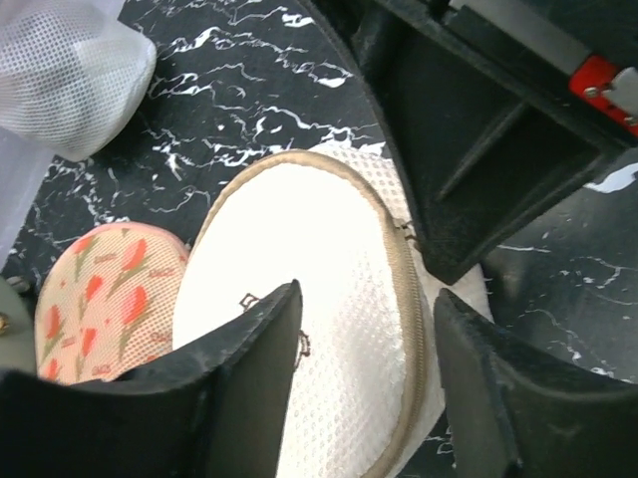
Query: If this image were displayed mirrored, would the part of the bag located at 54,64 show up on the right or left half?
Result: Right
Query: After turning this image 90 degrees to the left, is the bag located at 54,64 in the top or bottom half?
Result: Bottom
